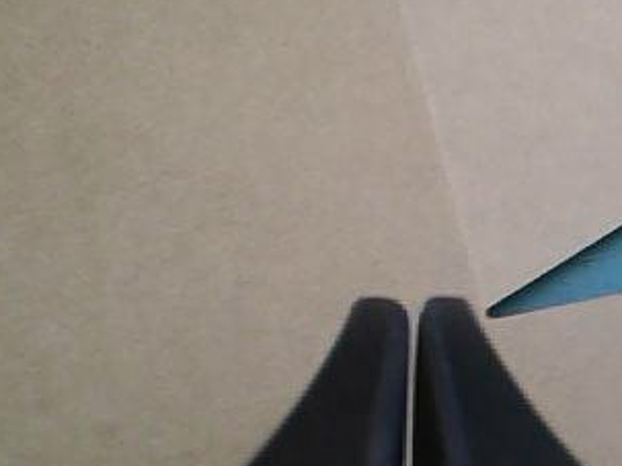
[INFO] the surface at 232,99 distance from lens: 12.6 in.
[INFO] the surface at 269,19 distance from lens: 12.9 in.
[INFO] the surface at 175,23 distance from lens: 12.9 in.
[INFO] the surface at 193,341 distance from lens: 11.7 in.
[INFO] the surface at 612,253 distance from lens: 11.8 in.
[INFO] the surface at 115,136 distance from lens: 12.5 in.
